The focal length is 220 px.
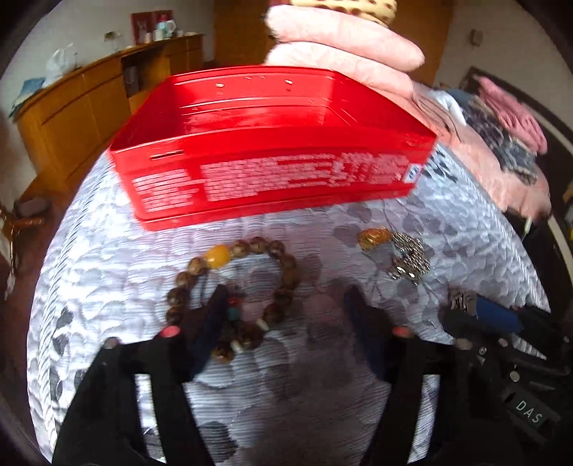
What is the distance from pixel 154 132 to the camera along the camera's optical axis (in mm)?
163

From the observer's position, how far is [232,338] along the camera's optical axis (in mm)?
98

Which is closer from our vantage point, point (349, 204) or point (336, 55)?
point (349, 204)

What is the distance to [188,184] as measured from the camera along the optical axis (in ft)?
0.387

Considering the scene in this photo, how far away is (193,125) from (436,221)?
31.5 centimetres

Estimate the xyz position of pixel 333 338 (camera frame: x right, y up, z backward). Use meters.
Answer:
(0.025, -0.056, -0.109)

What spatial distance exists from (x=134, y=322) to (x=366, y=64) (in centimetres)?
100.6

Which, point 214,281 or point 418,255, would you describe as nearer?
point 214,281

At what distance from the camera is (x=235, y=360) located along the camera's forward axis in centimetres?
9.7

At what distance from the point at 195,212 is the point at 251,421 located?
0.128 m

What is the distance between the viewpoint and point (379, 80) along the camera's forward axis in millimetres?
684

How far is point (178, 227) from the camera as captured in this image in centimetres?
14.4

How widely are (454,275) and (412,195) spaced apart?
9.3cm

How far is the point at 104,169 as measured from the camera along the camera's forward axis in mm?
178

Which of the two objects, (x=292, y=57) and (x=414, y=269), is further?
(x=292, y=57)

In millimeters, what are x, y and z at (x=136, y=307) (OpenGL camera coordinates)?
(-90, -43, -104)

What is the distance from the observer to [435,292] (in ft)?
0.429
